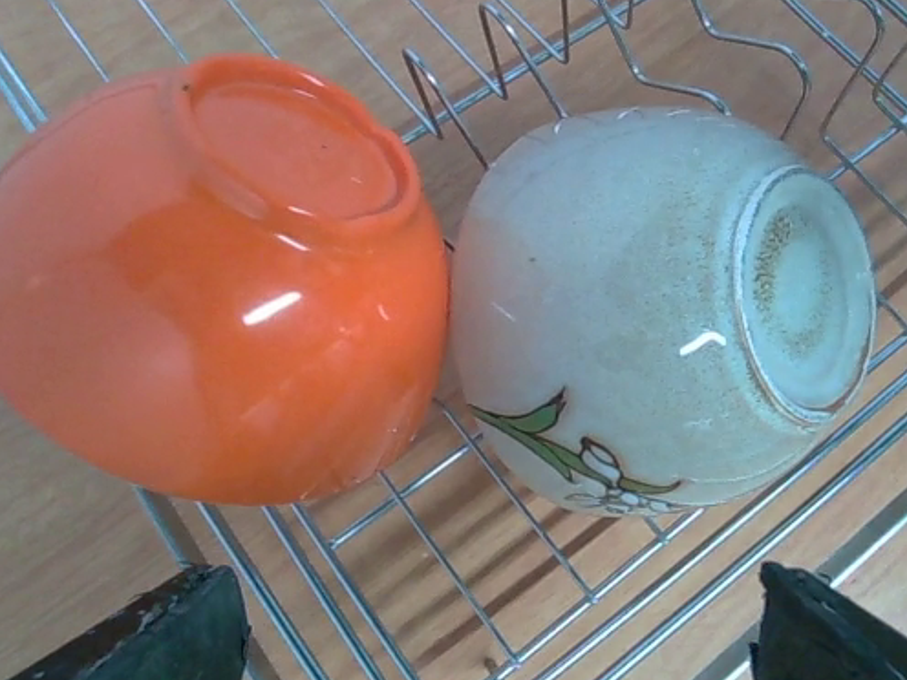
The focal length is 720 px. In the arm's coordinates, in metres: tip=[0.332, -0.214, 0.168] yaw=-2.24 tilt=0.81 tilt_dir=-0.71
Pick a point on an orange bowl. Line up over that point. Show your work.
Orange bowl: at (202, 269)
Going straight down, the gripper lands at: (480, 615)
Offset right in the image ≈ -0.057 m
Offset up in the image ≈ 0.061 m
Image right, in the arm's axes = (cos(yaw), sin(yaw)) = (cos(-2.24), sin(-2.24)) = (-0.620, -0.784)
Image up, in the arm's axes = (-sin(yaw), cos(yaw)) = (0.784, -0.620)
Move = offset right × image right + offset up × image up = -0.057 × (-0.620, -0.784) + 0.061 × (0.784, -0.620) = (0.083, 0.007) m
New position = tip + move = (0.332, -0.214) + (0.083, 0.007) = (0.415, -0.207) m
Distance to move = √(0.083² + 0.007²) = 0.083 m
Lined up to begin with (within 0.02 m)? 0.083 ≥ 0.02, so no
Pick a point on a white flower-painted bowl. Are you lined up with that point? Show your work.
White flower-painted bowl: at (662, 328)
Going straight down, the gripper lands at: (480, 615)
Offset right in the image ≈ 0.036 m
Offset up in the image ≈ 0.056 m
Image right, in the arm's axes = (cos(yaw), sin(yaw)) = (cos(-2.24), sin(-2.24)) = (-0.620, -0.784)
Image up, in the arm's axes = (-sin(yaw), cos(yaw)) = (0.784, -0.620)
Move = offset right × image right + offset up × image up = 0.036 × (-0.620, -0.784) + 0.056 × (0.784, -0.620) = (0.022, -0.063) m
New position = tip + move = (0.332, -0.214) + (0.022, -0.063) = (0.354, -0.277) m
Distance to move = √(0.022² + (-0.063)²) = 0.067 m
Lined up (within 0.02 m)? 0.067 ≥ 0.02, so no
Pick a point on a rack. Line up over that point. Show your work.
Rack: at (490, 57)
Going straight down, the gripper lands at: (480, 615)
Offset right in the image ≈ 0.000 m
Offset up in the image ≈ 0.233 m
Image right, in the arm's axes = (cos(yaw), sin(yaw)) = (cos(-2.24), sin(-2.24)) = (-0.620, -0.784)
Image up, in the arm's axes = (-sin(yaw), cos(yaw)) = (0.784, -0.620)
Move = offset right × image right + offset up × image up = 0.000 × (-0.620, -0.784) + 0.233 × (0.784, -0.620) = (0.183, -0.144) m
New position = tip + move = (0.332, -0.214) + (0.183, -0.144) = (0.515, -0.358) m
Distance to move = √(0.183² + (-0.144)²) = 0.233 m
Lined up to begin with (within 0.02 m)? 0.233 ≥ 0.02, so no
